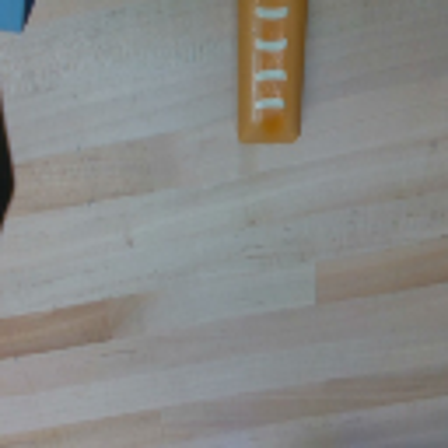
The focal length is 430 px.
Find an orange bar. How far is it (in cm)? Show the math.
Pixel: (271, 33)
Endpoints: (239, 71), (302, 71)
Size in pixels = 302 − 239 = 63 px
True size ≈ 4.7 cm
Depth = focal length × true size ÷ size in pixels = 430 × 4.7 ÷ 63 = 32.1 cm
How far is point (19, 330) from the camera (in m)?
0.419
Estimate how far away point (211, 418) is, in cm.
45.2
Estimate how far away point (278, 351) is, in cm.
42.4
